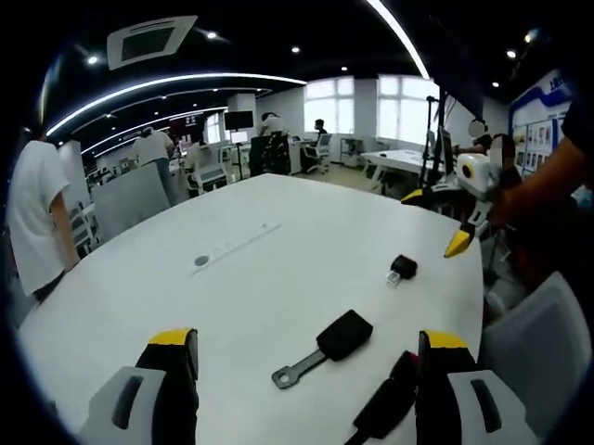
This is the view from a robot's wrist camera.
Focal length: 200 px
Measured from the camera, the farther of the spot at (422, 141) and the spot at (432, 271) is the spot at (422, 141).
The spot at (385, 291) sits 34.6 cm from the camera.
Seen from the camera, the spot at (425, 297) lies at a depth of 32.3 cm.
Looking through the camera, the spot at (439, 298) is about 31.3 cm away.
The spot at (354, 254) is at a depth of 45.0 cm.
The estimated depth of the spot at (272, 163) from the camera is 277.7 cm.
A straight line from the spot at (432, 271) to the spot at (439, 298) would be 8.6 cm long.
